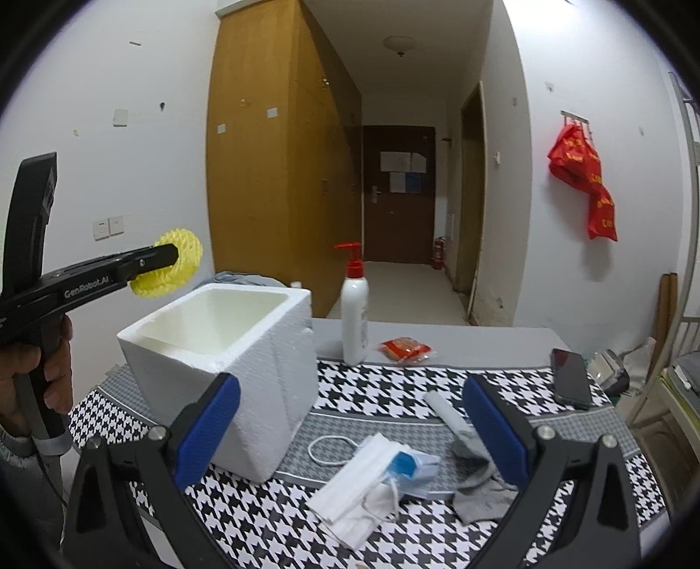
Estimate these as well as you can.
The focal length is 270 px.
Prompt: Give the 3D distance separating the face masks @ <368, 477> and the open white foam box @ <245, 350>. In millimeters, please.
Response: approx. 175 mm

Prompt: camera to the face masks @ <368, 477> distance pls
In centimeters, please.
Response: approx. 23 cm

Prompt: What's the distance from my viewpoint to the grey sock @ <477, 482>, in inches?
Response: approx. 8 in

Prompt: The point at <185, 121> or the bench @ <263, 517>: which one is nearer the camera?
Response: the bench @ <263, 517>

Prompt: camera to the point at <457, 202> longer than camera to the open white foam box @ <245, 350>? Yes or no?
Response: yes

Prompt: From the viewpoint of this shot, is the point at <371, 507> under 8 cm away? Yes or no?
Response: no

